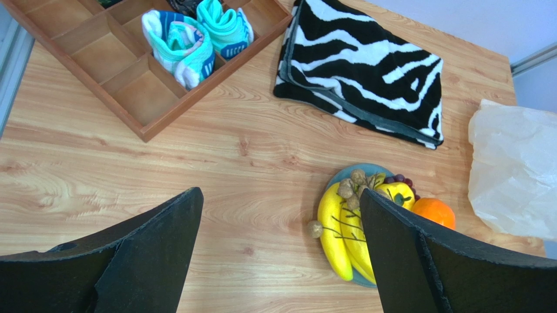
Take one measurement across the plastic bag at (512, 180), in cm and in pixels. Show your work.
Physical size ≈ 26.3 cm
Endpoints: (512, 106), (512, 234)
Size in the image = 234 - 106 = 128 px
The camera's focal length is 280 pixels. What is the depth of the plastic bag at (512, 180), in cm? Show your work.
Distance = focal length × physical size / size in the image = 280 × 26.3 / 128 = 57.5 cm
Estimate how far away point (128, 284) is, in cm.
7.8
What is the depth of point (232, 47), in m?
0.454
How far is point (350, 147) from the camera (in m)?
0.561
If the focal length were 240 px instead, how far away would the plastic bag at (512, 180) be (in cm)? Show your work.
Distance = focal length × physical size / size in the image = 240 × 26.3 / 128 = 49.3 cm
